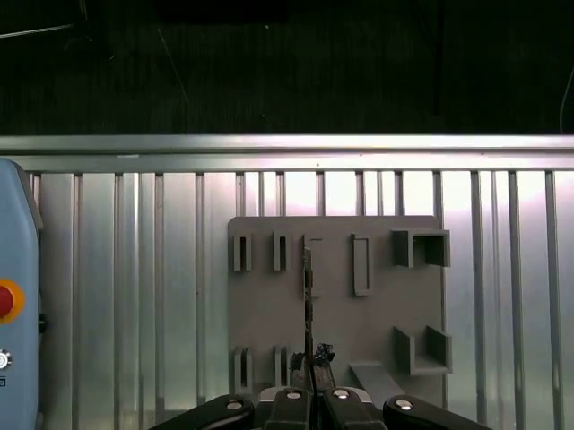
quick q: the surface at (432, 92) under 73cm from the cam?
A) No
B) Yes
A
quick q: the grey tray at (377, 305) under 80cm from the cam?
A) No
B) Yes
B
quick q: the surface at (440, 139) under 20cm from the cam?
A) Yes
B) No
B
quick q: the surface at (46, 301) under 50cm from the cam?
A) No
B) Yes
B
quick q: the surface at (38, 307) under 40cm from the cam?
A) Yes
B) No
A
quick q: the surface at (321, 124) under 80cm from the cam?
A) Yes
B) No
B
